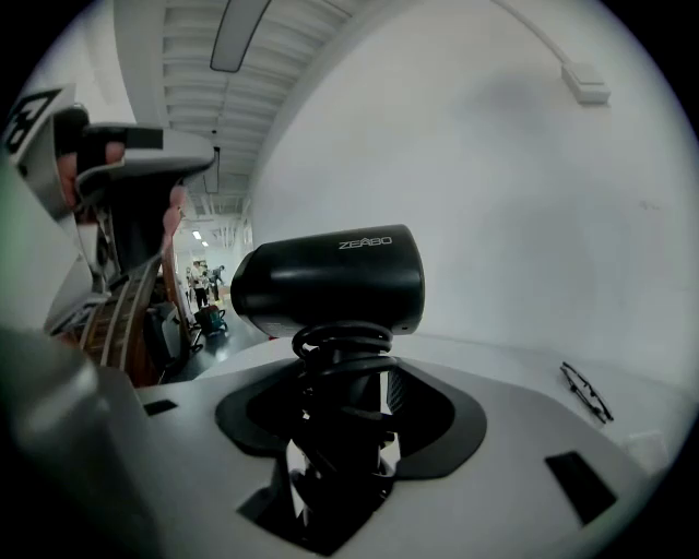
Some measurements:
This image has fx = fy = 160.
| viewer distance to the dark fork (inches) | Dark fork not found |
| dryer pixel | (328, 282) |
